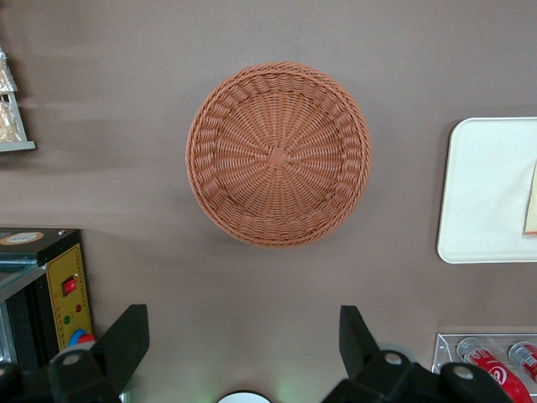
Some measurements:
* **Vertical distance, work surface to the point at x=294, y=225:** 1.2 inches
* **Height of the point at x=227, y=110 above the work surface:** 0.9 inches
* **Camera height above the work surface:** 22.5 inches
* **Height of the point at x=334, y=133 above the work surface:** 0.7 inches
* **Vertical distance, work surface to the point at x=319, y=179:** 0.6 inches
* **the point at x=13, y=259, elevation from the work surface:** 4.9 inches
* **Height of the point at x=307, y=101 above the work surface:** 0.6 inches
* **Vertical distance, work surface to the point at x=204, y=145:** 1.4 inches
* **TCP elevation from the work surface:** 16.8 inches
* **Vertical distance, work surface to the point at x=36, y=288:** 5.2 inches
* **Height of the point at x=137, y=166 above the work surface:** 0.0 inches
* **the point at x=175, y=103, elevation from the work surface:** 0.0 inches
